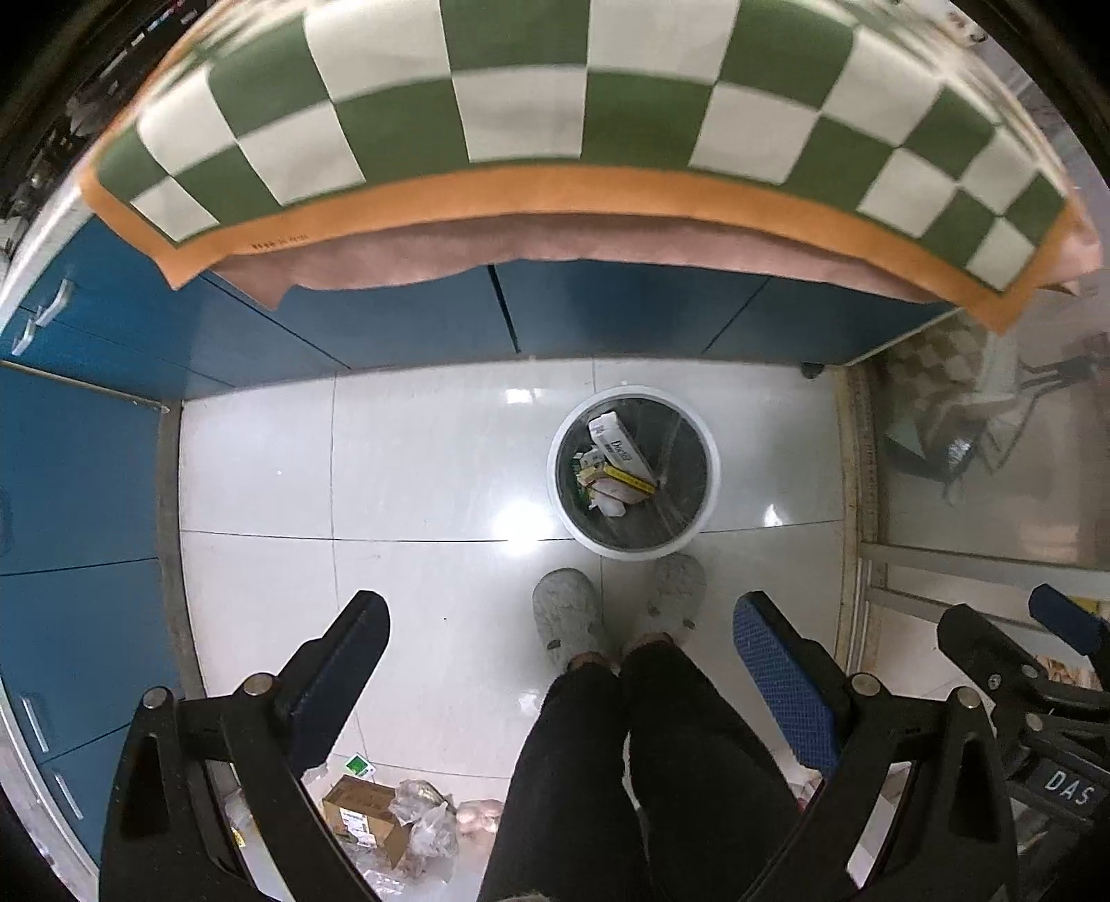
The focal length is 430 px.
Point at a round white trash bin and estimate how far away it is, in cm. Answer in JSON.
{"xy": [676, 443], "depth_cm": 66.3}
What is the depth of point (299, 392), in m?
0.881
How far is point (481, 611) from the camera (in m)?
0.839
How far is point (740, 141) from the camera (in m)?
0.190
